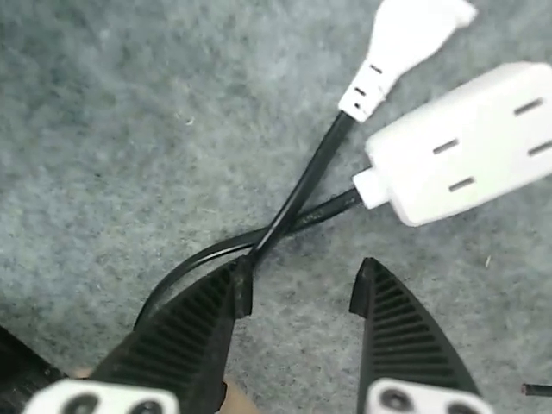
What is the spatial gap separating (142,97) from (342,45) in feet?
0.20

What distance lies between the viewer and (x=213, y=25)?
4.33 inches

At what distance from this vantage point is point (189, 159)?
0.409ft

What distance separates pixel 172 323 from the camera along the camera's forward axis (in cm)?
9.5

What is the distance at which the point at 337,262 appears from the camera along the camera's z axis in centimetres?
14.0

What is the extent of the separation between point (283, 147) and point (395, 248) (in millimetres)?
54

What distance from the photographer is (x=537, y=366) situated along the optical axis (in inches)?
6.30

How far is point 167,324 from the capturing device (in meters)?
0.09

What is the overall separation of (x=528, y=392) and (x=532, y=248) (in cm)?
6.6

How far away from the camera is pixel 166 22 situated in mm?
110

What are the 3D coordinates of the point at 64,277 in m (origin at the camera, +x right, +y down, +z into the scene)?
(-0.080, 0.025, 0.141)

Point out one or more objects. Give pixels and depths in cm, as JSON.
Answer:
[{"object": "white outlet block", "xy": [466, 155], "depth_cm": 10.5}]

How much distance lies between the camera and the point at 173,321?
0.10 meters

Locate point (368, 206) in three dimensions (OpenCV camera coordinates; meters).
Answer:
(0.026, 0.000, 0.121)

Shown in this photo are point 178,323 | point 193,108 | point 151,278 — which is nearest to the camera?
point 178,323

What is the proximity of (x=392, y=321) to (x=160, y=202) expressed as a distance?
8.2 centimetres

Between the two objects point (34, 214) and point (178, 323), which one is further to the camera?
point (34, 214)

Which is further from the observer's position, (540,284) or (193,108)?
(540,284)
